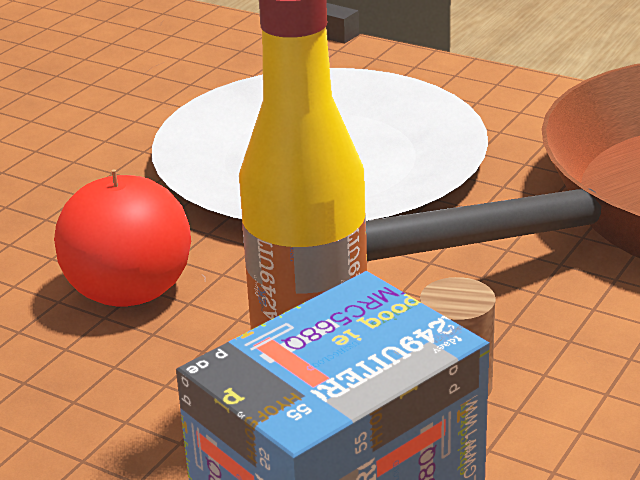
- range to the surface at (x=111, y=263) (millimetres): 773
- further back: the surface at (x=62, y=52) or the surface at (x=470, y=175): surface at (x=62, y=52)
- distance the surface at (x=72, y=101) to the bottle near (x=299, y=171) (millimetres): 464
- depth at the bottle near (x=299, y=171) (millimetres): 632
